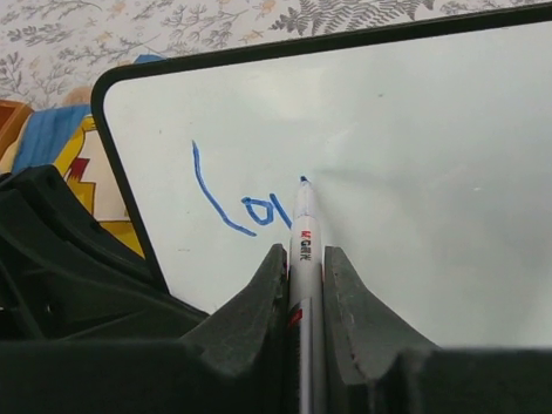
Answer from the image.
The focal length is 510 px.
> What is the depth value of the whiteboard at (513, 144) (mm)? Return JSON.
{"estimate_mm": 179}
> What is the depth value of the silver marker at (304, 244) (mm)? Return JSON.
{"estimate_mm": 143}
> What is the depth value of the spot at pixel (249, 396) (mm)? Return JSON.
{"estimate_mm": 58}
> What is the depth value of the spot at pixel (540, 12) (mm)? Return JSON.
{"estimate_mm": 157}
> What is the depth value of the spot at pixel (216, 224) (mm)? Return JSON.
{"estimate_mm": 239}
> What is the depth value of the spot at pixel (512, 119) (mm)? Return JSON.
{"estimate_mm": 175}
